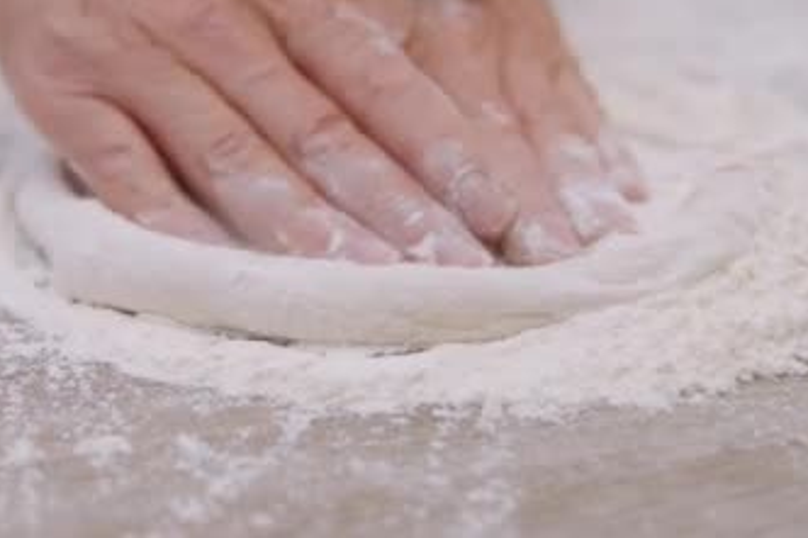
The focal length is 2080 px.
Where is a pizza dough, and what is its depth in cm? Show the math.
Pixel: (385, 295)
Edges: (49, 281), (750, 244)
Apparent size = sqrt((750 - 49)**2 + (281 - 244)**2) = 702 px
Real size ~ 17.5 cm
Distance = focal length * real size / apparent size = 2080 * 17.5 / 702 = 51.9 cm
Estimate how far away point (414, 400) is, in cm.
48.3
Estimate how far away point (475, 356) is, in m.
0.50
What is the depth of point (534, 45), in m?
0.61
